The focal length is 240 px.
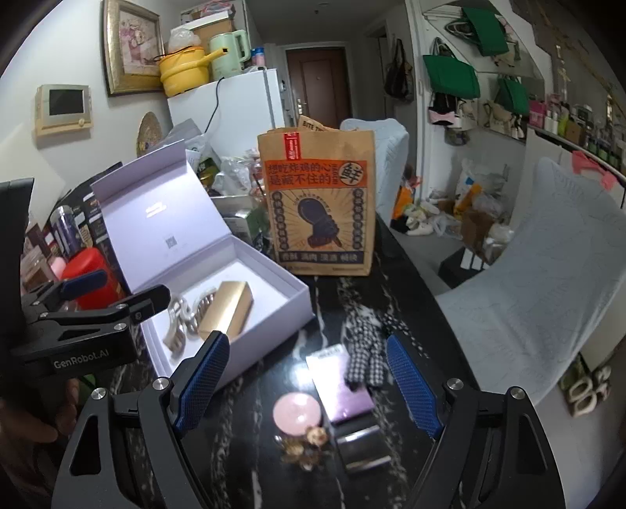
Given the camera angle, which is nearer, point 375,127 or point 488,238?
point 375,127

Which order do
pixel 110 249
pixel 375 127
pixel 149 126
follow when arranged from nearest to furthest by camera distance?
1. pixel 110 249
2. pixel 149 126
3. pixel 375 127

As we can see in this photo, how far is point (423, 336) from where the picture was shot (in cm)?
29.0

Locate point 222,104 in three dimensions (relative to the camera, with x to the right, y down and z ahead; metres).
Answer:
(-0.371, -0.698, 0.816)

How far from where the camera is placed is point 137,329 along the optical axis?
0.351m

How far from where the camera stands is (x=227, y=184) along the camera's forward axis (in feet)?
1.700

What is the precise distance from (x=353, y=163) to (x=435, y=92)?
1776 mm

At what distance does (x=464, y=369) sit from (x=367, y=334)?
14.0cm

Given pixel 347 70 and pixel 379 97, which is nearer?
pixel 379 97

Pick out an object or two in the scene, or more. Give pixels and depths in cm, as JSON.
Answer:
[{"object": "round pink compact", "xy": [297, 413], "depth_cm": 21.5}, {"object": "black-and-white checked scrunchie", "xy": [366, 356], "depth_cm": 25.0}, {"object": "lilac card", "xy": [340, 388], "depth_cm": 23.8}, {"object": "dark shiny case", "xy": [362, 450], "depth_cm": 19.1}, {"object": "gold ornament", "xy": [294, 448], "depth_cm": 19.0}]

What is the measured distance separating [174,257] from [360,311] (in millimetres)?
330

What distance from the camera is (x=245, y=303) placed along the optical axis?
347 millimetres

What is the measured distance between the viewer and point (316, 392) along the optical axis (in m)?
0.252

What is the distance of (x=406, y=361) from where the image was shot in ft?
0.300

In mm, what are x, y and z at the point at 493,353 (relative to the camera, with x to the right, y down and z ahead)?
(500, 233, 477)

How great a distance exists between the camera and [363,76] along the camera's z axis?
2509mm

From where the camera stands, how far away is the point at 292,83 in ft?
9.513

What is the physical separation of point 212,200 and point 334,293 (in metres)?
0.325
